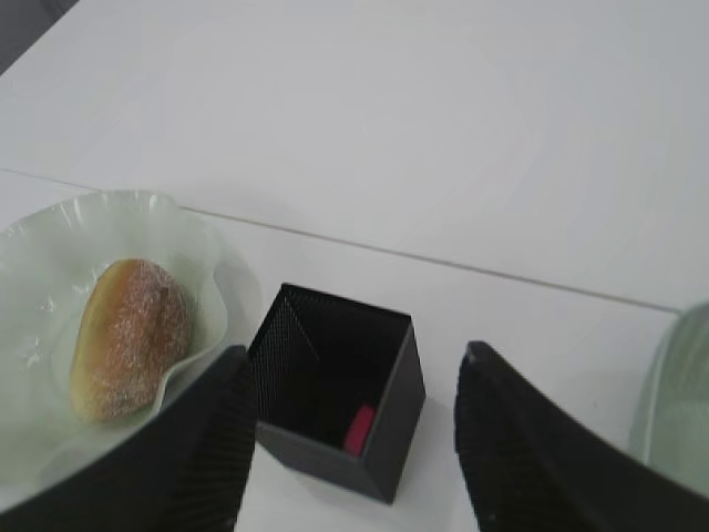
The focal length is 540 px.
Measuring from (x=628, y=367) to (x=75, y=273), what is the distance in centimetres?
41.1

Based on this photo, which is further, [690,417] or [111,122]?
[111,122]

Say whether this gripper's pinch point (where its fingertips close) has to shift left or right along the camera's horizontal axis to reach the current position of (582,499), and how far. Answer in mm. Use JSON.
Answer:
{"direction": "right", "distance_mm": 28}

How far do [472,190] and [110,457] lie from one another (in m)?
0.388

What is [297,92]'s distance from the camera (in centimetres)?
55.3

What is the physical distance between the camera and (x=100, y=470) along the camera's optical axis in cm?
7.3

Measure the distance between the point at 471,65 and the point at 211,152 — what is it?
26.4 centimetres

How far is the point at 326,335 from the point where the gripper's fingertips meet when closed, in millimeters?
193

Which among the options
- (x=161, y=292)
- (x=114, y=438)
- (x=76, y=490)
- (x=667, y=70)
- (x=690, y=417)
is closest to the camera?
(x=76, y=490)

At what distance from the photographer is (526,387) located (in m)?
0.097

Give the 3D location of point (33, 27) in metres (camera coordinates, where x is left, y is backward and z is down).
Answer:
(0.809, -1.370, -0.546)

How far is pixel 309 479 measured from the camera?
12.99 inches

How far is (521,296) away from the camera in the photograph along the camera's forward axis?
14.71 inches

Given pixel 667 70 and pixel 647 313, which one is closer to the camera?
pixel 647 313

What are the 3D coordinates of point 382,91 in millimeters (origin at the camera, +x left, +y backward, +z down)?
(-25, -529, -149)

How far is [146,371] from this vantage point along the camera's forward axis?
13.73 inches

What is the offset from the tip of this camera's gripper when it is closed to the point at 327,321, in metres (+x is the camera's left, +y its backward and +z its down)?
(0.015, -0.174, 0.016)

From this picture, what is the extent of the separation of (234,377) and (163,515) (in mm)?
36

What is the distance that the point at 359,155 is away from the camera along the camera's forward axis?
48.3 centimetres

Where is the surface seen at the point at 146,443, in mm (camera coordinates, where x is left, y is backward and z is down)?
(30, -79, 29)

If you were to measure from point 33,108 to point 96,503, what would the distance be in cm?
68.2

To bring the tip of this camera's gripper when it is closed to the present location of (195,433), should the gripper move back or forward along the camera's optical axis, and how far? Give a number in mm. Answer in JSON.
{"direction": "back", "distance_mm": 39}

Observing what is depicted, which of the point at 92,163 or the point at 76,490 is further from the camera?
the point at 92,163

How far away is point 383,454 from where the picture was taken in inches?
10.56

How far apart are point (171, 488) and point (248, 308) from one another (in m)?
0.347

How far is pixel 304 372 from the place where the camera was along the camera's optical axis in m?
0.334

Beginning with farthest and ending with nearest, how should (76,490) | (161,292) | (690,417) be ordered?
(161,292)
(690,417)
(76,490)
